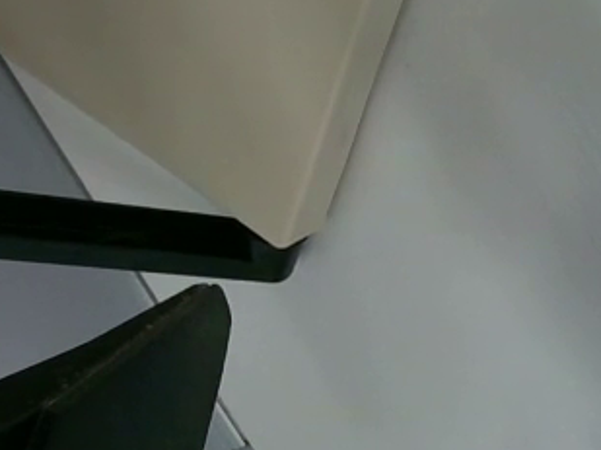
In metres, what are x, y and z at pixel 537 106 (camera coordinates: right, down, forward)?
(0.073, -0.036, 0.225)

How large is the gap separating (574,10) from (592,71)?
0.060ft

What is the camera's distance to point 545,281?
24.7cm

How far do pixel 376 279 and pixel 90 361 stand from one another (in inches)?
7.54

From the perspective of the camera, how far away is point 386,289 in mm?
289

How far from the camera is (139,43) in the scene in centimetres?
27.8

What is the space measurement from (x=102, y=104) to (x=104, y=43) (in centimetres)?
2.4

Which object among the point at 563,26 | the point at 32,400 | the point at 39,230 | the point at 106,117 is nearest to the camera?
the point at 32,400

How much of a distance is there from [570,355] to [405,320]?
0.214ft

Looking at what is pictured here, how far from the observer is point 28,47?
1.028 ft

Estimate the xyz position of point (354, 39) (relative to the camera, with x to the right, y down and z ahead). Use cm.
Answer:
(1.7, -5.6, 22.9)

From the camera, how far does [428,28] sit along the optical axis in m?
0.236

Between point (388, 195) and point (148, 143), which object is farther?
point (148, 143)

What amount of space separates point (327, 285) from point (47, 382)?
8.24 inches

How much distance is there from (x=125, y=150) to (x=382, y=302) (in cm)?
13.4

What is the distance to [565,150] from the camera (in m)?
0.225

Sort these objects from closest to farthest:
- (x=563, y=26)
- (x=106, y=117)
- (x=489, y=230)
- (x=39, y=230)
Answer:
(x=563, y=26) < (x=489, y=230) < (x=39, y=230) < (x=106, y=117)

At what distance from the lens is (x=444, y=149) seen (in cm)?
25.0

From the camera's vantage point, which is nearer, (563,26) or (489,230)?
(563,26)

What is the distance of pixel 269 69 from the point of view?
0.816 ft

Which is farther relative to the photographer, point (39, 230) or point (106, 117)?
point (106, 117)

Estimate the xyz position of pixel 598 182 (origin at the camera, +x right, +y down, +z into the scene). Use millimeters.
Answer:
(91, -13, 222)

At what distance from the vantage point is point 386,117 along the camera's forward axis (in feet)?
0.849
